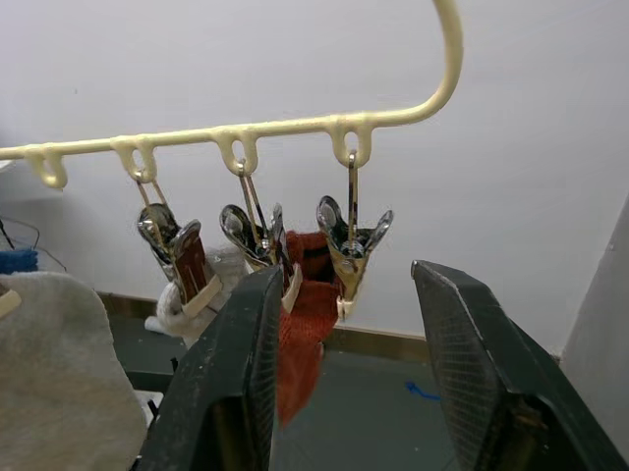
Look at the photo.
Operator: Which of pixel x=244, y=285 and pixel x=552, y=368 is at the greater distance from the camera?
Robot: Pixel x=244, y=285.
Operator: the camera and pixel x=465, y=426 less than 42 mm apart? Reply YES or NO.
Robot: NO.
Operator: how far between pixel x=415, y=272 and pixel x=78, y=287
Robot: 197 mm.
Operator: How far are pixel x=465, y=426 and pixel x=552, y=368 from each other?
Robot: 20 mm.
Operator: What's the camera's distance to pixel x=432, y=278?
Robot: 93 mm.
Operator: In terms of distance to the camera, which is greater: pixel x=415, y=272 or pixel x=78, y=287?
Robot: Pixel x=78, y=287.
